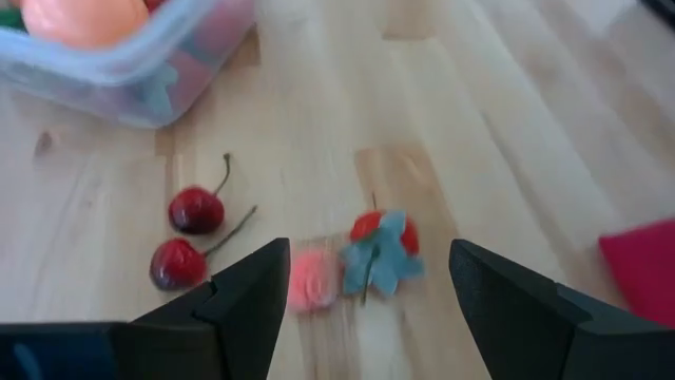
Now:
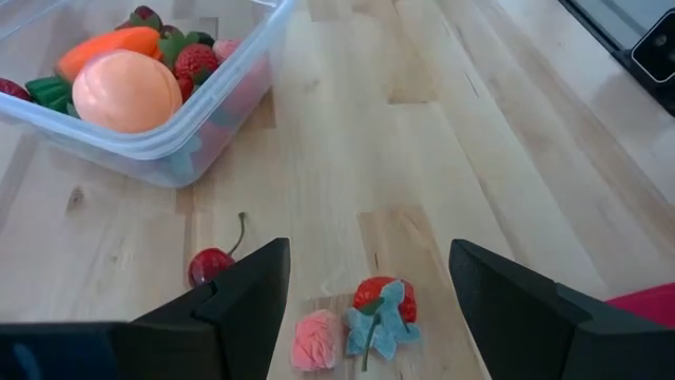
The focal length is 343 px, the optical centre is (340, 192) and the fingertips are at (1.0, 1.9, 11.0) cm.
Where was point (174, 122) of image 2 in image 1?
[139, 38]
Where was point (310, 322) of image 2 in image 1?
[304, 259]
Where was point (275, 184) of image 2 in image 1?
[263, 123]
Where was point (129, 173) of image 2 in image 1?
[100, 113]
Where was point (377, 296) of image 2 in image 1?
[375, 227]
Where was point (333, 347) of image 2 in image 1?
[329, 284]
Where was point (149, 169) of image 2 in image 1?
[121, 105]
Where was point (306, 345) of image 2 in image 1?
[300, 282]
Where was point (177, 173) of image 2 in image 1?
[154, 111]
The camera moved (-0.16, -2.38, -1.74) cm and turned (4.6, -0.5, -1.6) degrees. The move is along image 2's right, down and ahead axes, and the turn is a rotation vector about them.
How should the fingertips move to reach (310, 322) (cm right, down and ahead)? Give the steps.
Same point in image 1: (304, 259)
Lens distortion: small
With the camera's turn undone = (304, 259) rotated by (-4.6, 0.5, 1.6) degrees = (304, 287)
Parallax in y = 287 − 322 = -35 px
Pixels from centre = 287 − 192 = 95 px
Depth = (focal length × move down − pixels from centre × move ahead) ÷ parallax = (343 × (-2.38) − 95 × (-1.74)) ÷ (-35) = (-816.34 − (-165.3)) ÷ (-35) = -651.04 ÷ (-35) = 18.6 cm
Right of the camera = (x − centre x) × depth ÷ focal length = (310 − 340) × 18.6 ÷ 343 = -1.6 cm
Down from the camera = (y − centre y) × depth ÷ focal length = (322 − 192) × 18.6 ÷ 343 = 7.0 cm
Offset = (right, down, depth) − fingertips = (-1.6, 7.0, 18.6) − (1.0, 1.9, 11.0) = (-2.6, 5.1, 7.6) cm
Between the fingers? no
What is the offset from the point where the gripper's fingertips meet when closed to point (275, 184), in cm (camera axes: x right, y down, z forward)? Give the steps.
Same point in image 1: (263, 123)
Lens distortion: small
With the camera's turn undone = (263, 123) rotated by (-4.6, 0.5, 1.6) degrees = (269, 149)
Parallax in y = 149 − 184 = -35 px
Pixels from centre = 149 − 192 = -43 px
Depth = (focal length × move down − pixels from centre × move ahead) ÷ parallax = (343 × (-2.38) − (-43) × (-1.74)) ÷ (-35) = (-816.34 − 74.82) ÷ (-35) = -891.16 ÷ (-35) = 25.5 cm
Right of the camera = (x − centre x) × depth ÷ focal length = (275 − 340) × 25.5 ÷ 343 = -4.8 cm
Down from the camera = (y − centre y) × depth ÷ focal length = (184 − 192) × 25.5 ÷ 343 = -0.6 cm
Offset = (right, down, depth) − fingertips = (-4.8, -0.6, 25.5) − (1.0, 1.9, 11.0) = (-5.8, -2.5, 14.5) cm
Between the fingers? no
